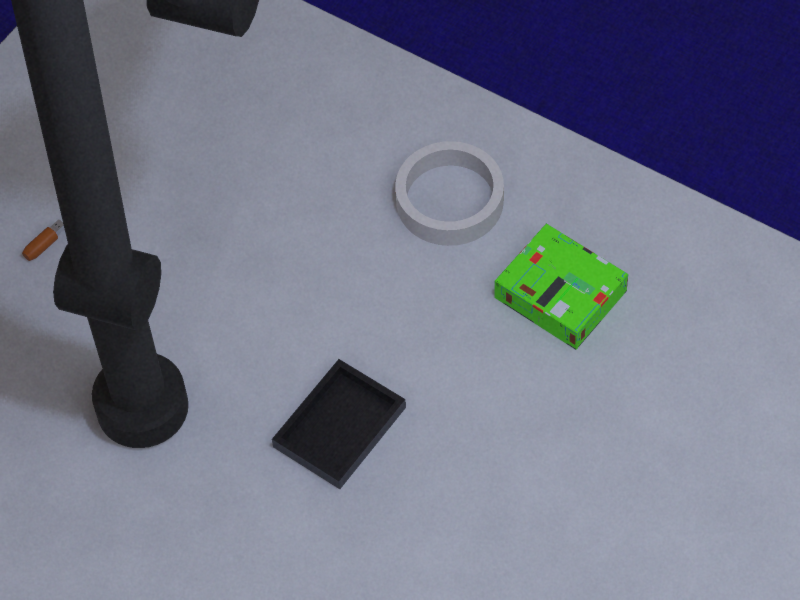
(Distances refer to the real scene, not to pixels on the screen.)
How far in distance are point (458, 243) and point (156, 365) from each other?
301mm

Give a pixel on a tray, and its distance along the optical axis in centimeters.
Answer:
(339, 423), 177.6 centimeters

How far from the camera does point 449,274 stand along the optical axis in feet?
6.078

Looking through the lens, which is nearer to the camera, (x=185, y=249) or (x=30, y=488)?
(x=30, y=488)

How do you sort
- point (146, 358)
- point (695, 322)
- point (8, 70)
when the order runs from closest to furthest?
1. point (146, 358)
2. point (695, 322)
3. point (8, 70)

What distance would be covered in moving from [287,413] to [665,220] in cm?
37.2

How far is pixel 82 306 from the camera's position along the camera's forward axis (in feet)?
5.282

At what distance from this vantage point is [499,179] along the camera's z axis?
1874 millimetres

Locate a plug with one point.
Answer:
(43, 241)

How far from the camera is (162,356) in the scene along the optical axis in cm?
178.2

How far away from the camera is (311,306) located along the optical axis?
1.840 metres

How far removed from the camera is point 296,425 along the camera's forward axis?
1.774 metres

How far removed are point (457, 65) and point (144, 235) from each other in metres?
0.986

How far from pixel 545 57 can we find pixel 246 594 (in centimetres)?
126.0

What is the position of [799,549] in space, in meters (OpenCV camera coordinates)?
(0.314, 0.196, 1.705)

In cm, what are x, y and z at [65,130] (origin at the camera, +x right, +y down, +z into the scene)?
(-22.4, -11.3, 144.8)

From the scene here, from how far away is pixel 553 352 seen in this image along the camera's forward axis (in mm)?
1808

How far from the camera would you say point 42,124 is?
4.784 feet
